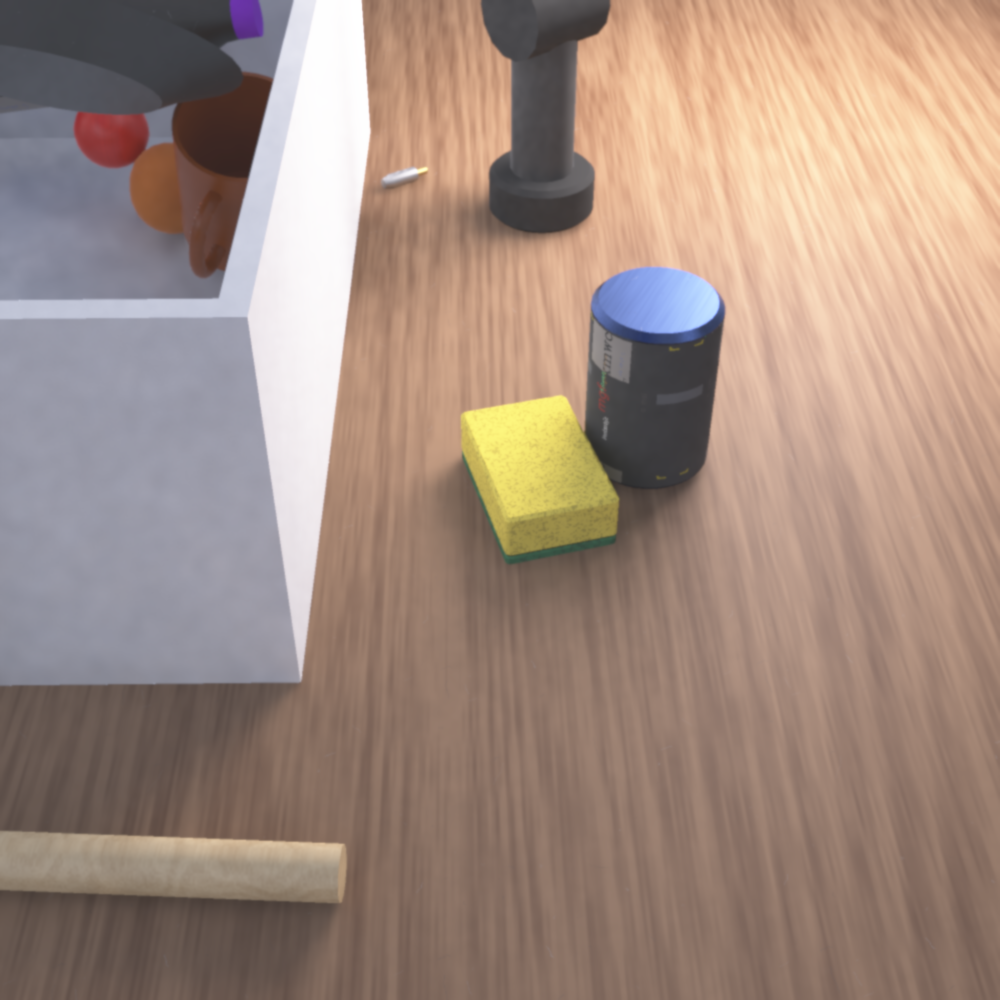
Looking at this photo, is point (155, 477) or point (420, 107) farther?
point (420, 107)

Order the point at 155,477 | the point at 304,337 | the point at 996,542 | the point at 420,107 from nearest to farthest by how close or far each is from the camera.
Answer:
the point at 155,477, the point at 304,337, the point at 996,542, the point at 420,107

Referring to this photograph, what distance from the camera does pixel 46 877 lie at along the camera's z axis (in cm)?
58.8

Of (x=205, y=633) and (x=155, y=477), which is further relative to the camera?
(x=205, y=633)

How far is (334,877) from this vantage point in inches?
22.98

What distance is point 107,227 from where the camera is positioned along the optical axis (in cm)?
102.3

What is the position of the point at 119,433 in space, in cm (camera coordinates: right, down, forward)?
(-16.2, -2.8, 58.7)

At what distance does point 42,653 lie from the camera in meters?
0.678

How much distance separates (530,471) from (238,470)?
209 millimetres

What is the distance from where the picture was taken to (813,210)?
3.434 ft

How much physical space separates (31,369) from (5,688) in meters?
0.203

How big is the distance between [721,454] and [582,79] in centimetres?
52.3

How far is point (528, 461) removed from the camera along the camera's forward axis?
77.1cm

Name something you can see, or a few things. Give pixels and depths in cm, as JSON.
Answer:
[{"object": "plug", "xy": [403, 177], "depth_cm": 106.8}, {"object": "sponge", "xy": [538, 479], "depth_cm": 76.0}]

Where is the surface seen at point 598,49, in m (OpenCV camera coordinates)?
(0.091, -0.414, 1.266)

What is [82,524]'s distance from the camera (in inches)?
24.47

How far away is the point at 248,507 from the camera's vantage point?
0.616 meters

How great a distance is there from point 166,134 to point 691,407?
580 mm
